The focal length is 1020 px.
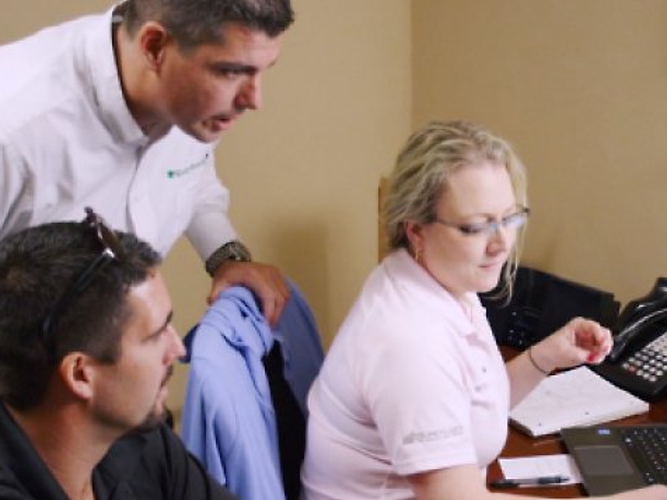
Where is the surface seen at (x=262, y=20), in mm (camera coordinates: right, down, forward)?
(-95, -310, 1381)

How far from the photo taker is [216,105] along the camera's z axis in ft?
4.66

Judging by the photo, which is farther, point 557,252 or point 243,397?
point 557,252

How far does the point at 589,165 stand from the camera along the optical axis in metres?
2.32

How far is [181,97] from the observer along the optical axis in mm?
1419

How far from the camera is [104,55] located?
146cm

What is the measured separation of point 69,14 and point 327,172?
815 mm

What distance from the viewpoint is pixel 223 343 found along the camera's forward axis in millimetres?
1542

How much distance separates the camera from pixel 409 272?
1.60 metres

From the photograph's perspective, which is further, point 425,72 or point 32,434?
point 425,72

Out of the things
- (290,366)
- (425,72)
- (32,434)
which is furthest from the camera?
(425,72)

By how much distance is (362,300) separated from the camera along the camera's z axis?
1.61 m

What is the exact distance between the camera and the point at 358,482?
1.59 m

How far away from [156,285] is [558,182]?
1424 mm

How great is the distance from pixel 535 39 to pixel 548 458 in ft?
3.44

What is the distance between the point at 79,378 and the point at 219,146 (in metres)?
1.47

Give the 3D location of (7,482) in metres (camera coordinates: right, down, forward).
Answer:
(-0.36, 0.26, 1.15)

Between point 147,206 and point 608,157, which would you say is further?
point 608,157

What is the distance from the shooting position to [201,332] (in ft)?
5.11

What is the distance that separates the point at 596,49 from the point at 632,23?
0.37 ft

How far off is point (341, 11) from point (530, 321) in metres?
0.96

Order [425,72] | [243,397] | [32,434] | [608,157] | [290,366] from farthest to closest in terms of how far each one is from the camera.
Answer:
[425,72] → [608,157] → [290,366] → [243,397] → [32,434]

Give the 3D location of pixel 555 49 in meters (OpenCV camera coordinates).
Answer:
(0.51, -0.46, 2.33)
